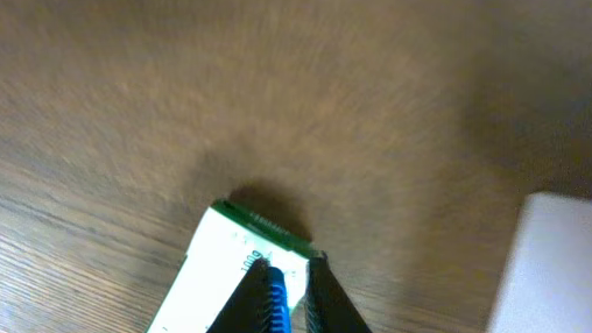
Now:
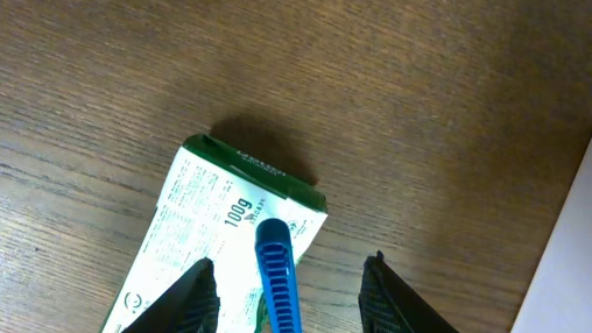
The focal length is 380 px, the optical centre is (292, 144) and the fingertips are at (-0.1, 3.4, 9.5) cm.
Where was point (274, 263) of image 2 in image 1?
[275, 302]
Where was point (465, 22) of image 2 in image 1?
[426, 120]
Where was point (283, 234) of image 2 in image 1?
[279, 278]
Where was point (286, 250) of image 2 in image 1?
[281, 291]
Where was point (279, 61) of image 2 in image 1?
[285, 144]
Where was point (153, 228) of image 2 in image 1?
[181, 274]
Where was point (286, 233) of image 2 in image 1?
[282, 277]
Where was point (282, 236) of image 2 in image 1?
[279, 280]
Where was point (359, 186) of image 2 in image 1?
[347, 245]
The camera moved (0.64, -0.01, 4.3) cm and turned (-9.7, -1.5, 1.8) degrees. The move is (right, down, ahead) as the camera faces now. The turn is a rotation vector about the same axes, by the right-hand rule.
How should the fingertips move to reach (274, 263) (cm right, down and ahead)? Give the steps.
In image 1: (275, 302)
Lens distortion: small
With the camera's turn undone = (275, 302) rotated by (9.7, 1.5, -1.8) degrees = (289, 231)
Parallax in y = 231 − 263 = -32 px
Pixels from centre = 231 − 144 = 87 px
Depth = (focal length × move down − pixels from centre × move ahead) / parallax = (380 × (-0.01) − 87 × 4.3) / (-32) = (-3.8 − 374.1) / (-32) = -377.9 / (-32) = 11.8 cm
Right of the camera = (x − centre x) × depth / focal length = (274 − 292) × 11.8 / 380 = -0.6 cm
Down from the camera = (y − centre y) × depth / focal length = (263 − 144) × 11.8 / 380 = 3.7 cm
From the fingertips = (right, down, depth) − fingertips = (-0.6, 3.7, 11.8) − (-0.1, 3.4, 9.5) = (-0.5, 0.3, 2.3) cm
Between the fingers? no
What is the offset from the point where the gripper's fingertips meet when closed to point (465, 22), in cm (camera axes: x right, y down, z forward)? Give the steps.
In image 1: (426, 120)
Lens distortion: small
With the camera's turn undone = (426, 120) rotated by (9.7, 1.5, -1.8) degrees = (439, 49)
Parallax in y = 49 − 22 = 27 px
Pixels from centre = 49 − 144 = -95 px
Depth = (focal length × move down − pixels from centre × move ahead) / parallax = (380 × (-0.01) − (-95) × 4.3) / 27 = (-3.8 − (-408.5)) / 27 = 404.7 / 27 = 15.0 cm
Right of the camera = (x − centre x) × depth / focal length = (465 − 292) × 15.0 / 380 = 6.8 cm
Down from the camera = (y − centre y) × depth / focal length = (22 − 144) × 15.0 / 380 = -4.8 cm
From the fingertips = (right, down, depth) − fingertips = (6.8, -4.8, 15.0) − (-0.1, 3.4, 9.5) = (6.9, -8.2, 5.5) cm
Between the fingers? no
